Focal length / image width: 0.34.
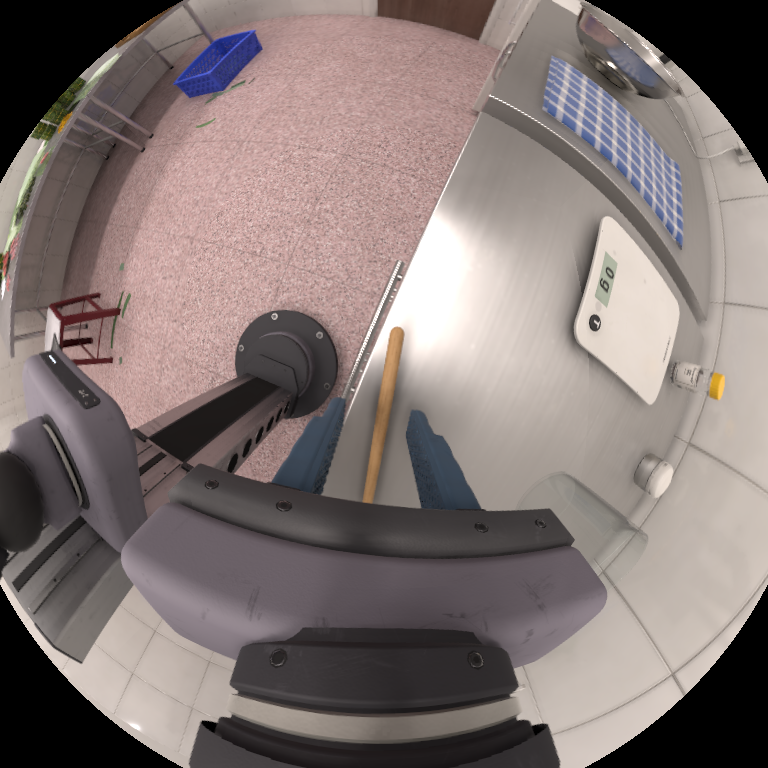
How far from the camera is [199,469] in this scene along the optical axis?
67mm

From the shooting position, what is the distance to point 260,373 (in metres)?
0.950

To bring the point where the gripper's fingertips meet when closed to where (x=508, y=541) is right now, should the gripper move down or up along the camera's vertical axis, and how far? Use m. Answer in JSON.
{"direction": "down", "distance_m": 0.019}

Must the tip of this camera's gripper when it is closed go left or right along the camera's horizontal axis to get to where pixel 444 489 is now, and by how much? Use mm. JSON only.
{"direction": "right", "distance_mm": 32}

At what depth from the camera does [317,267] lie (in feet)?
3.291

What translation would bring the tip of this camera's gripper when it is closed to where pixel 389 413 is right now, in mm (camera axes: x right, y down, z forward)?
(11, -1, 24)

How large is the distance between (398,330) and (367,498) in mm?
168

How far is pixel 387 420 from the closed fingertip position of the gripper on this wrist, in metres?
0.027

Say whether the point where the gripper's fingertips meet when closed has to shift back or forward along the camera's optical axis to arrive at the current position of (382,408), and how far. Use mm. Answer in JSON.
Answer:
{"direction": "forward", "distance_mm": 21}

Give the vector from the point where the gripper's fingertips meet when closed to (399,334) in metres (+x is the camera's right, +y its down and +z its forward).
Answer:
(0.019, -0.068, 0.006)

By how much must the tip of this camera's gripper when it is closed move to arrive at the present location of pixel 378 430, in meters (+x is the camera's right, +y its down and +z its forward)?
(0.001, 0.015, 0.026)

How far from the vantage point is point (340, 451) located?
0.250 meters

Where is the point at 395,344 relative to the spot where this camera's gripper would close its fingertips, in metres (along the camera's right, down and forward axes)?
(0.015, -0.060, 0.008)

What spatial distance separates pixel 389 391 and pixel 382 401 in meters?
0.011

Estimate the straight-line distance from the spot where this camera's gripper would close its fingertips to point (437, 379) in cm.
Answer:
6.9

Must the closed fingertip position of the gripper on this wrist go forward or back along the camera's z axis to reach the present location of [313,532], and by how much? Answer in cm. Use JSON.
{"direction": "back", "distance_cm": 14.9}

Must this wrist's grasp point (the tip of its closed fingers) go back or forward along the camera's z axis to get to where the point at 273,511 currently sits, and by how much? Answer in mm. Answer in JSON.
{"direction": "back", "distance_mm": 146}

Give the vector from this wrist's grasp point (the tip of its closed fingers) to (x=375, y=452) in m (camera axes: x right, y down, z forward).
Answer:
(-0.002, 0.037, 0.031)

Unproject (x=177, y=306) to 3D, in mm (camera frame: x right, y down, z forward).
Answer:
(-1066, -400, 1011)
